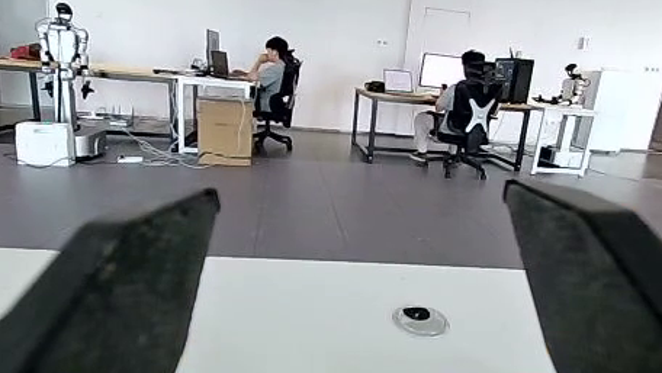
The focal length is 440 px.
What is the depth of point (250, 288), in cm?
48.8
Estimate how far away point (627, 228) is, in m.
0.064
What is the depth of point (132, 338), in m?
0.066
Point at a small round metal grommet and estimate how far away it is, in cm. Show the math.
Position in the image: (424, 322)
Endpoints: (394, 321), (447, 321)
Apparent size = 447 - 394 = 53 px
Real size ≈ 5.9 cm
Depth = focal length × real size / apparent size = 440 × 5.9 / 53 = 49.0 cm
